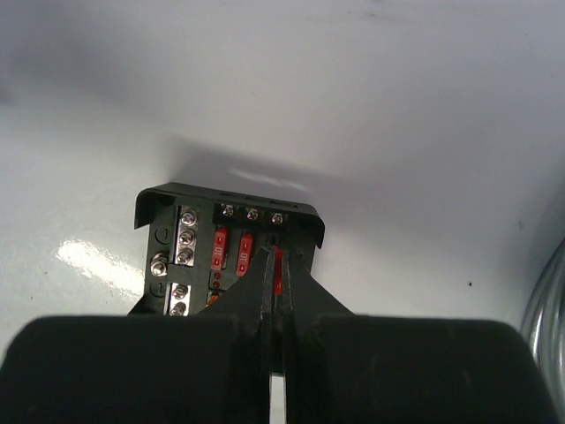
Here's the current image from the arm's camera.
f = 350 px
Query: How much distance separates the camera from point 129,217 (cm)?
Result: 19.7 cm
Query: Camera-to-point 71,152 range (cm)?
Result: 19.0 cm
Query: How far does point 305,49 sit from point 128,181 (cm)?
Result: 12.0 cm
